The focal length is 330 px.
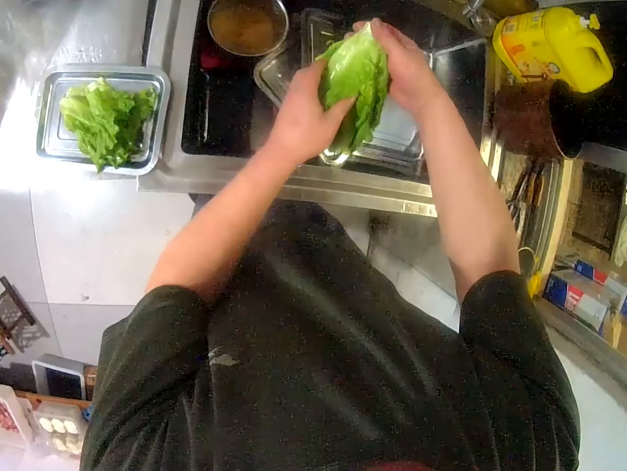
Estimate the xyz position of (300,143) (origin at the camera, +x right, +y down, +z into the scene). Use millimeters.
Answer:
(-13, -109, 373)

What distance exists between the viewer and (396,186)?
67.8cm

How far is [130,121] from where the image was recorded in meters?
0.450

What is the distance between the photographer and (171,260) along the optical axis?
0.331 meters

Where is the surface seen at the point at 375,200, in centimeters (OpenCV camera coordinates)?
(12.5, -6.9, 64.0)

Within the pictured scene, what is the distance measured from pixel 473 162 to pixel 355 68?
180mm

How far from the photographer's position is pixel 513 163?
2.373 ft

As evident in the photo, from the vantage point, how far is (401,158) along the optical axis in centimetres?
82.0

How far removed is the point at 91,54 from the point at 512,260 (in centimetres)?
71.6

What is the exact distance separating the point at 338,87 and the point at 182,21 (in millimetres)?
323

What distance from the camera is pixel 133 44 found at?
43.2 centimetres

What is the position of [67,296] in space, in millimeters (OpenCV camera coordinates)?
(-1153, 277, 1197)

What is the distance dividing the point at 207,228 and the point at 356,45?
29.0 centimetres

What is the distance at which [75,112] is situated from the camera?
413mm

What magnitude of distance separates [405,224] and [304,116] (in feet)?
3.428

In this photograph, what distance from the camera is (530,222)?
2.562 ft

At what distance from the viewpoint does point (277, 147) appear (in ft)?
1.213
